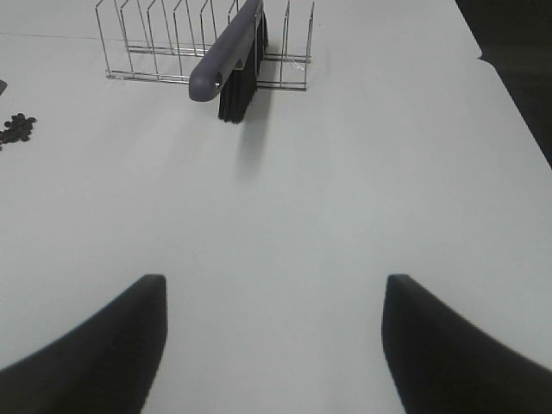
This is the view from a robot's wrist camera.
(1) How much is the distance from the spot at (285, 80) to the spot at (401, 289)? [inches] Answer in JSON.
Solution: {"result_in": 23.1}
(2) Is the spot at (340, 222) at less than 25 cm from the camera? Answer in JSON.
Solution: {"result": false}
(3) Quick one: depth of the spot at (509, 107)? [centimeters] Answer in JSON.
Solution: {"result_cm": 62.1}
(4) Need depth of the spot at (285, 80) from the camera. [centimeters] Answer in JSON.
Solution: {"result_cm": 66.0}
